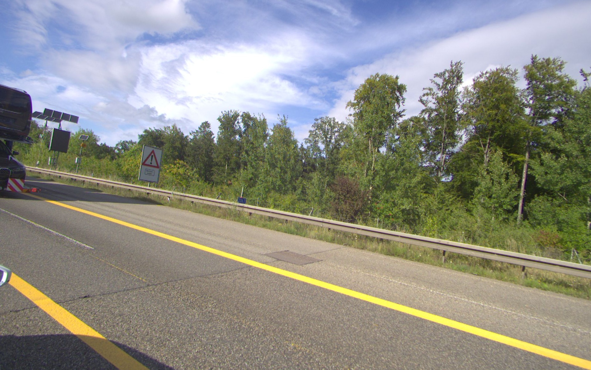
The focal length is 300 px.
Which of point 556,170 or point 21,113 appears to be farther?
point 556,170

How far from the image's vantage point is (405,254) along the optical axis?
9.44 meters

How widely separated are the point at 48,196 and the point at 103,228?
8.03 meters

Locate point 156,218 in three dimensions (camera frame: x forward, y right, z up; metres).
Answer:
(10.86, -5.00, -0.85)

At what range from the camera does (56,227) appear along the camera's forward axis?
704 centimetres

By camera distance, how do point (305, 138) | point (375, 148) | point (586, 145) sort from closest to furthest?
point (586, 145)
point (375, 148)
point (305, 138)

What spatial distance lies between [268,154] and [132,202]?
1467 centimetres

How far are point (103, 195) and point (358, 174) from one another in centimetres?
1561

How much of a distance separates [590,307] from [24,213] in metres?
13.8

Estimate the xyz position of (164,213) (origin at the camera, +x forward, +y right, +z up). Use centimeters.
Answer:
(1252, -545, -79)

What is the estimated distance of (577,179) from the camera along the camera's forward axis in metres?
15.2

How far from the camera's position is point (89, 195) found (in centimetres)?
1584

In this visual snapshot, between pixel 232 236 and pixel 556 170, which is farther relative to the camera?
pixel 556 170

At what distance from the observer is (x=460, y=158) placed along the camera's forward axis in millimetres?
51780

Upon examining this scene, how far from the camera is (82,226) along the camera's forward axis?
745 cm

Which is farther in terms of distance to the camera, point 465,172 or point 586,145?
point 465,172

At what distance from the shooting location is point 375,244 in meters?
10.3

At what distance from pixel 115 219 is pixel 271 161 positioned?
63.4 feet

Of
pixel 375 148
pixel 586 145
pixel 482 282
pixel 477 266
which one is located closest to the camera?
pixel 482 282

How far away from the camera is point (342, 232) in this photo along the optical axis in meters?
11.2

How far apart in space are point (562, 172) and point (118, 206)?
21698 mm

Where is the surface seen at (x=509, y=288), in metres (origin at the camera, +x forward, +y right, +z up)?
(7.06, 4.95, -2.12)

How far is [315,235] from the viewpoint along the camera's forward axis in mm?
11277
